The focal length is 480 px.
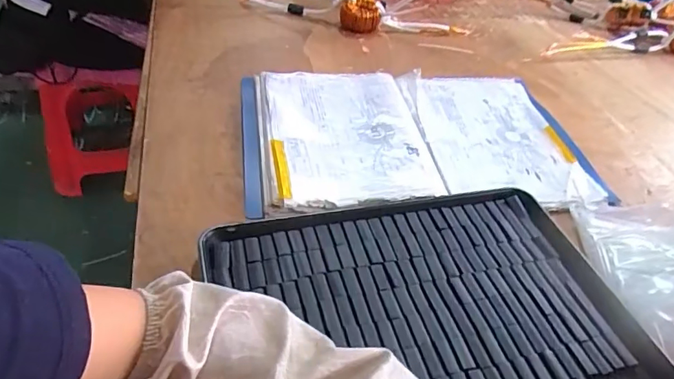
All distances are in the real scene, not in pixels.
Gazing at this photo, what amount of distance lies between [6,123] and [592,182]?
203.2cm

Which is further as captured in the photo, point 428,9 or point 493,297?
point 428,9

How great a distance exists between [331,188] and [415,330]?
19.8 cm

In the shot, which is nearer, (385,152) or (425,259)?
(425,259)

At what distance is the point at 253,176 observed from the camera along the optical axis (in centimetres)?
59.7

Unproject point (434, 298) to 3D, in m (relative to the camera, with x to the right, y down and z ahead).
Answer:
(0.095, 0.106, 0.472)

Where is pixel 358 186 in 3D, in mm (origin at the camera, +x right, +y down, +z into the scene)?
(26, -3, 579)

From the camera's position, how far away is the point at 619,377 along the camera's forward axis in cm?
45.3

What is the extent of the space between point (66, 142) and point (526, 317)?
146.7cm

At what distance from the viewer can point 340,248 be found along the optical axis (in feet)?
1.666

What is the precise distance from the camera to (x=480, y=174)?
0.641 metres

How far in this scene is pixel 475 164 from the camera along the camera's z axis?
663 mm

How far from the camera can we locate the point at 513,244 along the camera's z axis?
0.540 m

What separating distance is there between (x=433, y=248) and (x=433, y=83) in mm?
377

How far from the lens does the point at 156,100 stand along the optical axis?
706 mm

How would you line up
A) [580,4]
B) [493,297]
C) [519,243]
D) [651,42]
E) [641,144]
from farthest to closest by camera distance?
[580,4] > [651,42] > [641,144] > [519,243] > [493,297]

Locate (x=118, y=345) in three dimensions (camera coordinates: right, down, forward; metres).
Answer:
(-0.144, 0.103, 0.320)

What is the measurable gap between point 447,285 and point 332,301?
11.8cm

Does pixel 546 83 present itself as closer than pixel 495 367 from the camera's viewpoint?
No

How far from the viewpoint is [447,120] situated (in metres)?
0.735

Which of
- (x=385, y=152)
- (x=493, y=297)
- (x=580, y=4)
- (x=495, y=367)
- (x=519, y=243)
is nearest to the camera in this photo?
(x=495, y=367)

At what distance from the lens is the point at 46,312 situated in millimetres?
256

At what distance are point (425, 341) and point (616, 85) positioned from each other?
73.5 centimetres
